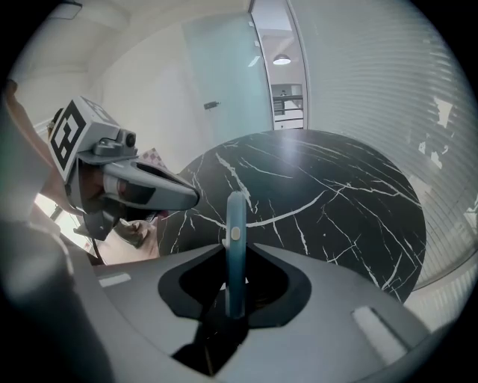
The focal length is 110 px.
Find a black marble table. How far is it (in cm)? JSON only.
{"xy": [328, 201], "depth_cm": 17.8}
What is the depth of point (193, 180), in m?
0.350
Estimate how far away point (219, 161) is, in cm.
41.8
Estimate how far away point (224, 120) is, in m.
1.466
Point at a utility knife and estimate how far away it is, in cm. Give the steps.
Location: (236, 224)
Endpoints: (226, 255), (246, 255)
Size in pixels = 246 - 226 = 20 px
Physical size ≈ 1.6 cm
Depth = focal length * physical size / size in pixels = 110 * 1.6 / 20 = 8.8 cm
